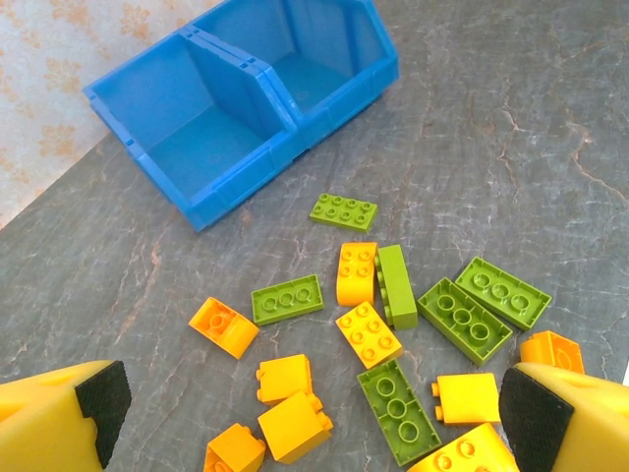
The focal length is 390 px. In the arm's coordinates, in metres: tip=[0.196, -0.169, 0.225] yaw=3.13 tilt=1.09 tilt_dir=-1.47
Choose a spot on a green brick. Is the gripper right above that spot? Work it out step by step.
Green brick: at (411, 437)
Where the gripper would land: (387, 468)
Error right in the picture ~ 0.019 m
Error up in the picture ~ 0.017 m
Picture right, in the arm's axes = (cos(yaw), sin(yaw)) = (cos(3.13), sin(3.13)) = (-1.000, 0.012)
Picture up, in the arm's axes = (-sin(yaw), cos(yaw)) = (-0.012, -1.000)
Move = error right * picture right + error up * picture up = 0.019 * (-1.000, 0.012) + 0.017 * (-0.012, -1.000) = (-0.019, -0.017) m
New position = tip + move = (0.196, -0.169) + (-0.019, -0.017) = (0.177, -0.186) m
Distance to move = sqrt((-0.019)**2 + (-0.017)**2) = 0.025 m
Lined up (within 0.02 m)? 0.025 >= 0.02, so no
